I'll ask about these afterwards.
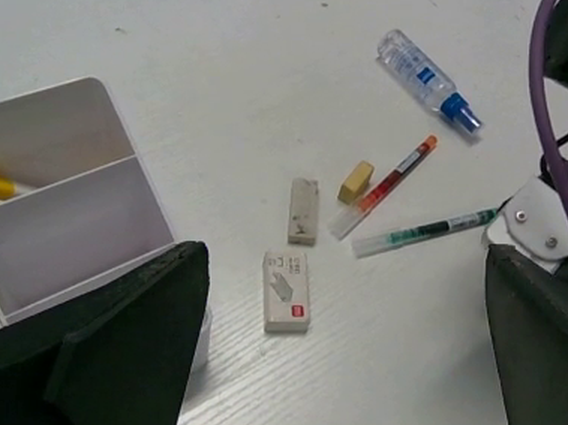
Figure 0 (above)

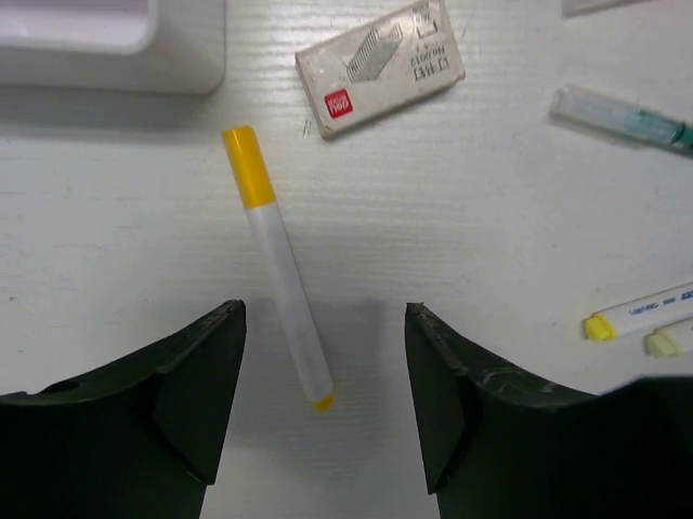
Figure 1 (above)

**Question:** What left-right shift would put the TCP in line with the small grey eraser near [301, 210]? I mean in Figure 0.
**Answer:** Measured sideways from the fingers, the position of the small grey eraser near [301, 210] is 4.5 cm left.

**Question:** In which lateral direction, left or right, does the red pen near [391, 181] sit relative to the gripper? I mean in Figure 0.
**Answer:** To bring the tool in line with the red pen near [391, 181], nudge it right.

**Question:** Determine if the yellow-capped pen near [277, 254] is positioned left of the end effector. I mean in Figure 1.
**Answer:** yes

